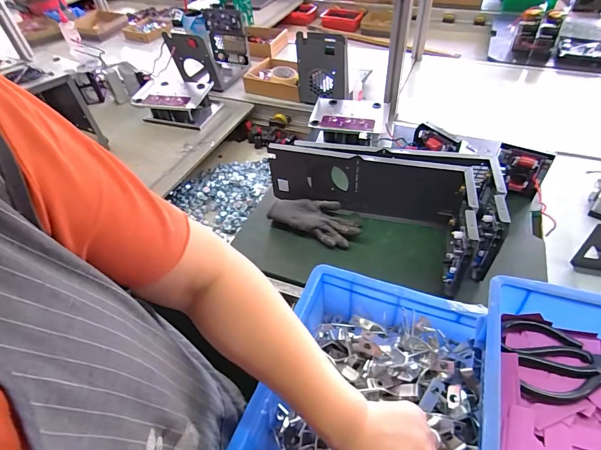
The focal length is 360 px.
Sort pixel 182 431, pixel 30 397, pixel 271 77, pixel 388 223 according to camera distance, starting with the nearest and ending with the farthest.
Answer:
1. pixel 30 397
2. pixel 182 431
3. pixel 388 223
4. pixel 271 77

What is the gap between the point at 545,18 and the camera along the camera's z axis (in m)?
1.218

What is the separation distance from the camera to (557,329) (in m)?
0.384

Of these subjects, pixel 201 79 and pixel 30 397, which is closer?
pixel 30 397

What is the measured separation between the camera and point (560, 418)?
31.5 cm

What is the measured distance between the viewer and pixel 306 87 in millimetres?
1093

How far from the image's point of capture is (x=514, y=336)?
0.390 metres

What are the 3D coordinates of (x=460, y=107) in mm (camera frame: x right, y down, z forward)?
(564, -414, 1218)

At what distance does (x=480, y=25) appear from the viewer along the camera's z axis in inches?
65.99

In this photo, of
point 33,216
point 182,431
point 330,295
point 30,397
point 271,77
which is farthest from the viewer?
point 271,77

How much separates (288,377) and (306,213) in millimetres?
442

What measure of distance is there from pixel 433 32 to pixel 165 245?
189.9cm

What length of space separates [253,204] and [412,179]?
0.393 metres

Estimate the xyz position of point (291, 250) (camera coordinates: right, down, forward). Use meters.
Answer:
(-0.017, 0.052, 0.736)

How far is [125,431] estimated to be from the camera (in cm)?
23.1

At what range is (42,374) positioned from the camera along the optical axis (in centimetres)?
18.4

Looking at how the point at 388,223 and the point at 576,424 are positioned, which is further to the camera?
the point at 388,223

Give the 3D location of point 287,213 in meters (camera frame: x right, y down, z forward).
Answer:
(-0.025, -0.025, 0.738)

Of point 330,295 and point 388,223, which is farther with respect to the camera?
point 388,223

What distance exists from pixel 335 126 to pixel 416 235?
36.9 cm

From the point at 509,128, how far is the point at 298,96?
704 mm

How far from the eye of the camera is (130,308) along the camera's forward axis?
26.3 centimetres

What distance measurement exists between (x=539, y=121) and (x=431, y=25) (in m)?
0.899
